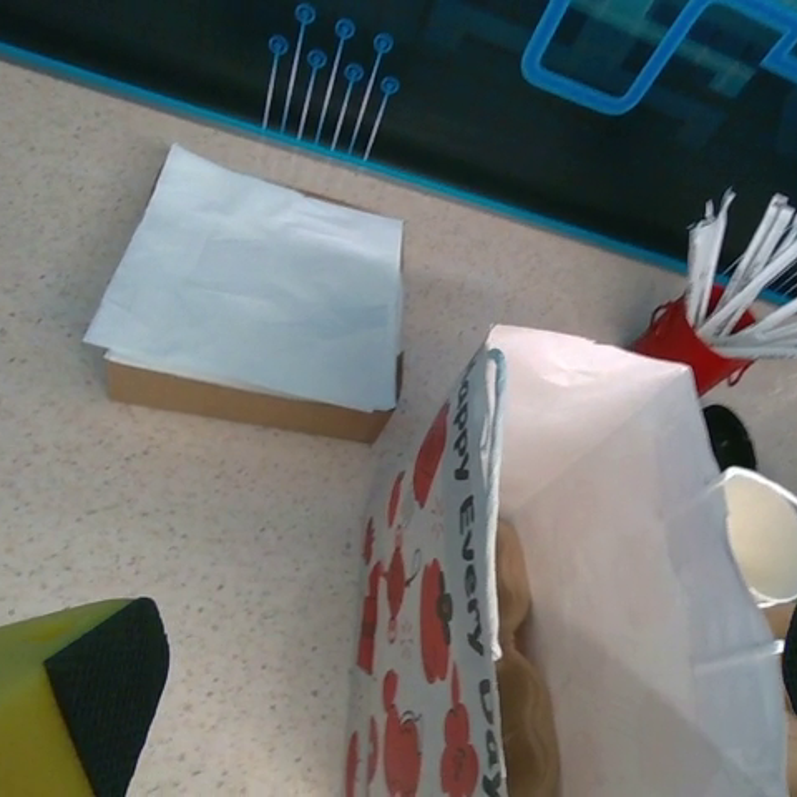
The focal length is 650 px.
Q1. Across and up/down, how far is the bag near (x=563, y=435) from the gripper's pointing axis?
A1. You'd move 5.2cm to the right and 12.5cm down.

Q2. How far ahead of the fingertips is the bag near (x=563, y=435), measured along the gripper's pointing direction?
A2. 27.1cm or so.

